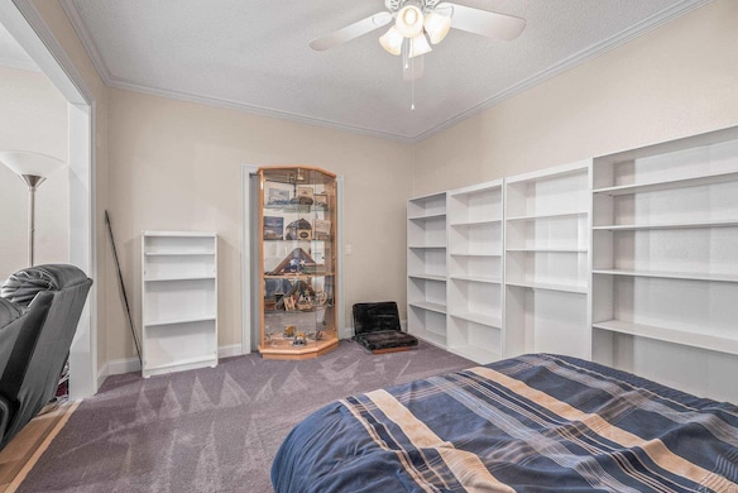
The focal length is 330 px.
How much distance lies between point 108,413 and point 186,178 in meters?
2.16

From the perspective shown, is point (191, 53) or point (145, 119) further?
point (145, 119)

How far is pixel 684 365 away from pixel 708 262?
70 cm

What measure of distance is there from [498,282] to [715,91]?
196 centimetres

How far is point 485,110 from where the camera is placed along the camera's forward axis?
360 centimetres

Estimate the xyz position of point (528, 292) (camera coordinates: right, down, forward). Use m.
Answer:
(1.56, 0.45, 3.21)

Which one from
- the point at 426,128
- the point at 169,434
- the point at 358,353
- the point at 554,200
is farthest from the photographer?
the point at 426,128

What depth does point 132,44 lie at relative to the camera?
8.23 feet

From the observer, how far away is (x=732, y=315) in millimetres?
1983

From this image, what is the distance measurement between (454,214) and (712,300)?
6.95ft

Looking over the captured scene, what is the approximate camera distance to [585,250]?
2553mm

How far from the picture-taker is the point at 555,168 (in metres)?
2.68

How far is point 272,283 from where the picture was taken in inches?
142

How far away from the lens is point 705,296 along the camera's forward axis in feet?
6.87

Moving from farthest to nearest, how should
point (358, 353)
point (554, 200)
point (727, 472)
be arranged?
1. point (358, 353)
2. point (554, 200)
3. point (727, 472)

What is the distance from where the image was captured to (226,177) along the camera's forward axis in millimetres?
3504

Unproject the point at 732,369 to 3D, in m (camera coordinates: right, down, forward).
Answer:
(2.19, 0.74, 1.99)

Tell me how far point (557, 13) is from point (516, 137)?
1182 mm

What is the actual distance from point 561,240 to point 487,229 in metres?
0.80

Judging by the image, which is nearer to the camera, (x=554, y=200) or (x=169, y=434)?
(x=169, y=434)

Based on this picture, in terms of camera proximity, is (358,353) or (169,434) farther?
(358,353)

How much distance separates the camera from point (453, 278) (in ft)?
12.0

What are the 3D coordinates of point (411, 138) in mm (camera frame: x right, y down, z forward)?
(593, -1526, 4604)
